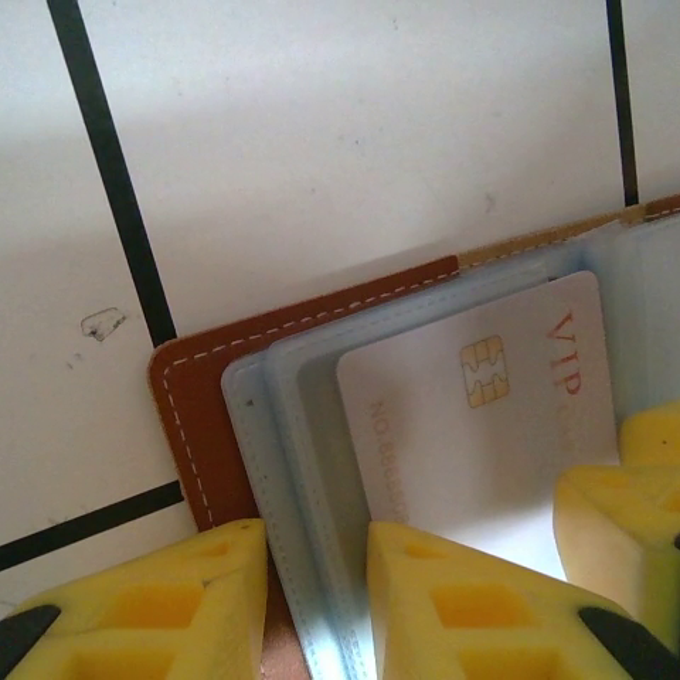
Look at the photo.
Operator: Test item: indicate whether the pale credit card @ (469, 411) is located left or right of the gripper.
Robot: right
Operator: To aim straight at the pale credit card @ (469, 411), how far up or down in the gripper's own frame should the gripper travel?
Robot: up 0.018 m
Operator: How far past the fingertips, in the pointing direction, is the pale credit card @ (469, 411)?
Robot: 0.014 m
